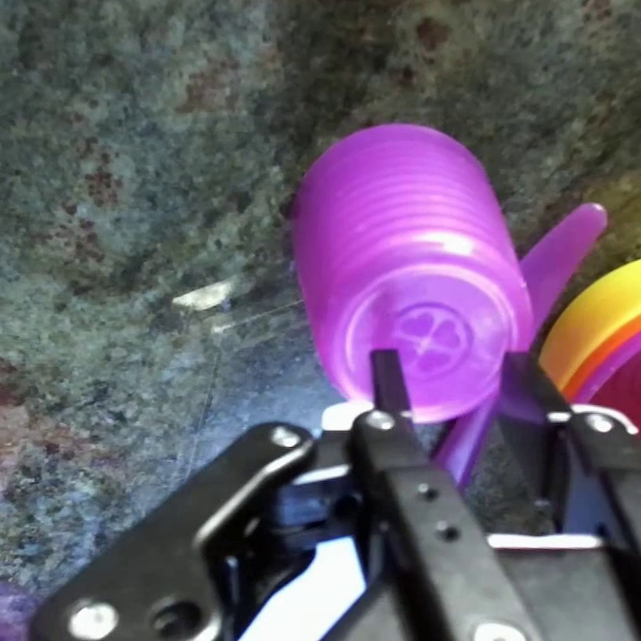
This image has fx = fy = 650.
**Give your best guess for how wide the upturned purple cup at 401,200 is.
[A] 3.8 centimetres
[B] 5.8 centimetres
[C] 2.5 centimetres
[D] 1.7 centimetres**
[B] 5.8 centimetres

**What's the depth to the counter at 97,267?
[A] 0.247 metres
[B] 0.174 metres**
[A] 0.247 metres

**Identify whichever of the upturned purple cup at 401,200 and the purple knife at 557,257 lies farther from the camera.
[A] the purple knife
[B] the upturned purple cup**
[A] the purple knife

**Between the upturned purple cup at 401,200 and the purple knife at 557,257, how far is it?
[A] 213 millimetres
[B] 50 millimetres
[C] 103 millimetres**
[C] 103 millimetres

